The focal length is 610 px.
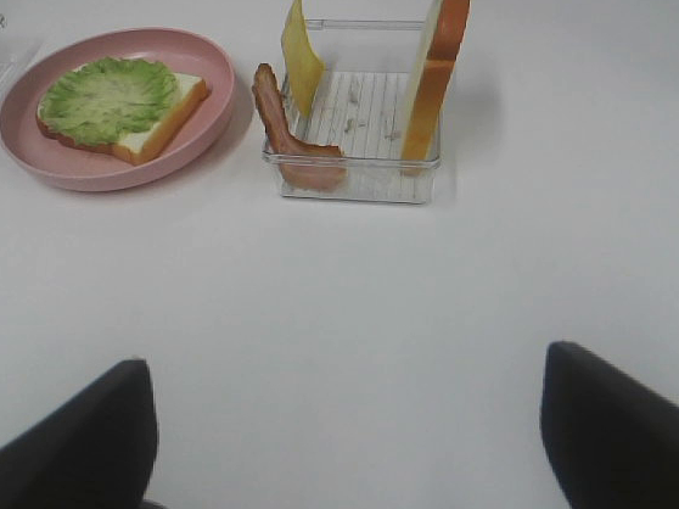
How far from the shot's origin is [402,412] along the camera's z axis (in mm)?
372

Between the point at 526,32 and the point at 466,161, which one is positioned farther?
the point at 526,32

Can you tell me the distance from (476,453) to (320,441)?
90 millimetres

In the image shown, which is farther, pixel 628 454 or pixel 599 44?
pixel 599 44

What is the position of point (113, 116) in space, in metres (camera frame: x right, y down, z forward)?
(-0.193, -0.118, 0.520)

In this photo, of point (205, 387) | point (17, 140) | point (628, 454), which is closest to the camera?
point (628, 454)

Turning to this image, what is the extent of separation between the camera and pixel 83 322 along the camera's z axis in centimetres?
42.4

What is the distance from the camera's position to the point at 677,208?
1.511ft

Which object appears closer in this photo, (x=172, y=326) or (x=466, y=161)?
(x=172, y=326)

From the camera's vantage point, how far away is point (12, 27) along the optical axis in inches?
26.25

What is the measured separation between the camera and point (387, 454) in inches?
14.03

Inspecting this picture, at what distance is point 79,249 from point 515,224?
0.331 metres

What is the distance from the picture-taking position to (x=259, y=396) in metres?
0.383

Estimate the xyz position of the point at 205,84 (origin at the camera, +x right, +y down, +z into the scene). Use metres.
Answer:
(-0.125, -0.158, 0.561)

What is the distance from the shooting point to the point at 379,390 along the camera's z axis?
15.00 inches

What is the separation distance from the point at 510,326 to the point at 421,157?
150 millimetres

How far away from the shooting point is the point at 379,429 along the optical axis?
14.40 inches

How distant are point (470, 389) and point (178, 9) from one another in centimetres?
53.1

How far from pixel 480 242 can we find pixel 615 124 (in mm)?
183

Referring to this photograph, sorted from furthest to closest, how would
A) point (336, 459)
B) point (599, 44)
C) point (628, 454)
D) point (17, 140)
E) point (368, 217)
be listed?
point (599, 44) → point (17, 140) → point (368, 217) → point (336, 459) → point (628, 454)

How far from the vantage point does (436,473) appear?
34.9 cm

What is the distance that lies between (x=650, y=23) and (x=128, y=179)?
0.528m

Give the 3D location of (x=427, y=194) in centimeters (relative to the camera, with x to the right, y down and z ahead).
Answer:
(6.8, -4.7, 46.7)
